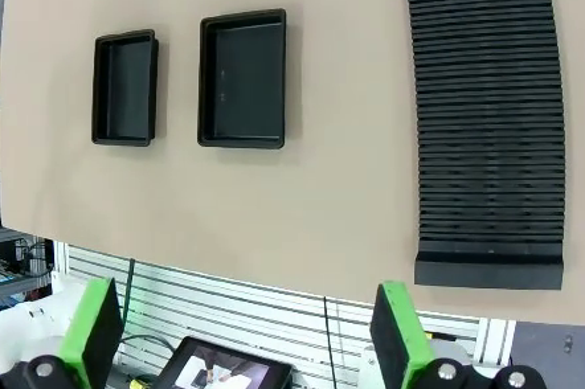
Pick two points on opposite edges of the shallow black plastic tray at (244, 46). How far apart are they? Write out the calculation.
True size ≈ 12.6 cm
Opposite edges: (200, 78), (284, 79)
Size in the image = sqrt((284 - 200)^2 + (79 - 78)^2) = 84 px
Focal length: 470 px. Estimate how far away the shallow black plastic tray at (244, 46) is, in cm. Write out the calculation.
Depth = focal length * true size / size in the image = 470 * 12.6 / 84 = 70.5 cm
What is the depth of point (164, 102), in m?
0.760
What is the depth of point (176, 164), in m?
0.752
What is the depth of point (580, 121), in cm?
44.6
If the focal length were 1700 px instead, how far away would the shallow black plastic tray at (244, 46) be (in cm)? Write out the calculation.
Depth = focal length * true size / size in the image = 1700 * 12.6 / 84 = 255.0 cm
